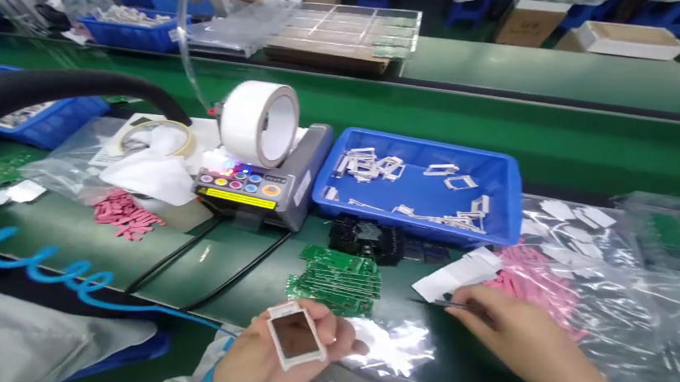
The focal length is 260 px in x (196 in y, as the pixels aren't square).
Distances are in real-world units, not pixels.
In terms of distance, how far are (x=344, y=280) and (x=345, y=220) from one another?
100mm

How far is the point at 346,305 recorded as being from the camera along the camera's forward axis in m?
0.285

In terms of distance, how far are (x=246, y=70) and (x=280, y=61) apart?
0.364 feet

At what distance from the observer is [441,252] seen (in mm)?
366

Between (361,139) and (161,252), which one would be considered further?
(361,139)

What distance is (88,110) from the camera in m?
0.434

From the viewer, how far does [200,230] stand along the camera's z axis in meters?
0.353

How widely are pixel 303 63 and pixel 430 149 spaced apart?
49.2 centimetres

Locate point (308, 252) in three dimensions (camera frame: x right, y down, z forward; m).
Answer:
(-0.043, 0.110, 0.336)

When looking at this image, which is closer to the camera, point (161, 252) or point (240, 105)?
point (240, 105)

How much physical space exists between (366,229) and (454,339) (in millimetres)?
199

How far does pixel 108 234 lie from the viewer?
0.330 m

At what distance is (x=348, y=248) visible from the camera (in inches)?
13.78

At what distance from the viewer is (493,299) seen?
255 mm

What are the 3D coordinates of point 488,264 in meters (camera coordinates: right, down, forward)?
(0.187, 0.125, 0.350)

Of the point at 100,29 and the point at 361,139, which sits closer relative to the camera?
the point at 361,139

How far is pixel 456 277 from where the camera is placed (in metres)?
0.339

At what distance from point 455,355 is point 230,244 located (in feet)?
1.095

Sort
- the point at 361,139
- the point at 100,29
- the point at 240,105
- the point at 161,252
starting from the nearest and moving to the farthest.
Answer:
1. the point at 240,105
2. the point at 161,252
3. the point at 361,139
4. the point at 100,29

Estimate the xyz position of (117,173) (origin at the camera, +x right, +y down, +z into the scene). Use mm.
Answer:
(-227, -24, 233)

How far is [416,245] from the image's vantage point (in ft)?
1.190

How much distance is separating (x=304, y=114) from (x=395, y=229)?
52.0cm

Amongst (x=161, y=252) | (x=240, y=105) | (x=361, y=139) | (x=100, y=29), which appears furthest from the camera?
(x=100, y=29)
